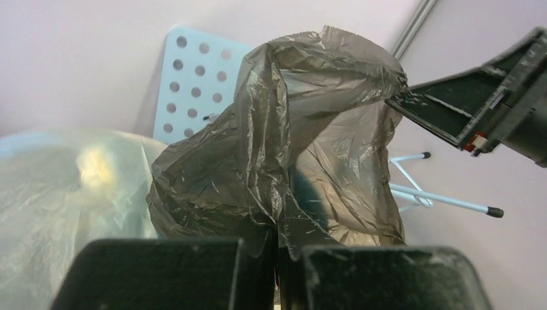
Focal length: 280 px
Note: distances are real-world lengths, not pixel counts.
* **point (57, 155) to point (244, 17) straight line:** 0.41 meters
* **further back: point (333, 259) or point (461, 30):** Point (461, 30)
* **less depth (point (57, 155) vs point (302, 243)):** Point (302, 243)
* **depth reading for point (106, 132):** 0.46 meters
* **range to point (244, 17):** 0.57 meters
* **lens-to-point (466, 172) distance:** 0.72 meters
